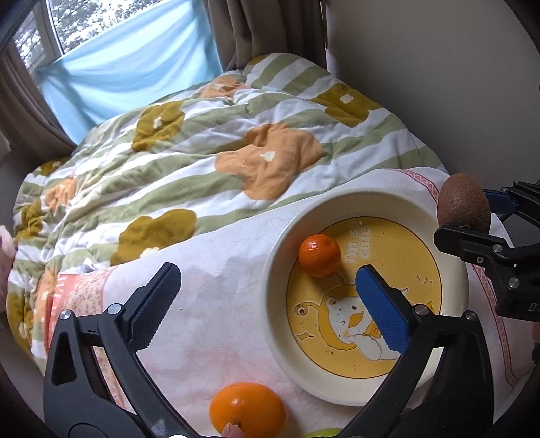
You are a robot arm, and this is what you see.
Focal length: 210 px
Does the width of the orange at (x=319, y=253) exceed 60 mm? No
Give the depth of the flowered quilt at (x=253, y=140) relative to the camera. [mm] Approx. 582 mm
